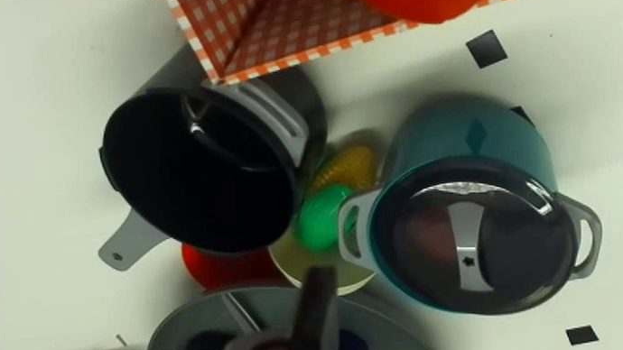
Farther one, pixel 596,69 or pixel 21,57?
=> It's pixel 21,57.
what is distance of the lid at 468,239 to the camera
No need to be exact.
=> About 35 centimeters from the camera.
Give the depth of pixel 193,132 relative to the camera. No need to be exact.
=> About 44 centimeters.
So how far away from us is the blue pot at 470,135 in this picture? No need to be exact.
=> The depth is 36 centimeters.
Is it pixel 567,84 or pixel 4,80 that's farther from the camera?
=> Pixel 4,80 is the more distant one.
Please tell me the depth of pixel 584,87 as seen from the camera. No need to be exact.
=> Estimated at 39 centimeters.
